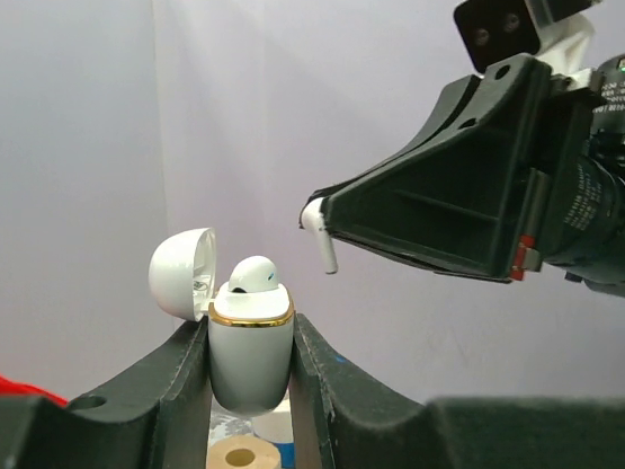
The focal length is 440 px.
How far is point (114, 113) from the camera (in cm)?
79.7
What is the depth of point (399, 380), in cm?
75.9
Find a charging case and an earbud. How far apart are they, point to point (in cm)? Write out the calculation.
Charging case: pixel (250, 325), depth ≈ 10.7 cm
Earbud: pixel (256, 273), depth ≈ 12.5 cm
Difference in the image plane ≈ 1.2 cm
Depth difference = 12.5 - 10.7 = 1.8 cm
Straight-line distance = √(difference in the image plane² + depth difference²) = √(1.2² + 1.8²) = 2.2 cm
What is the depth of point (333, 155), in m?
0.737
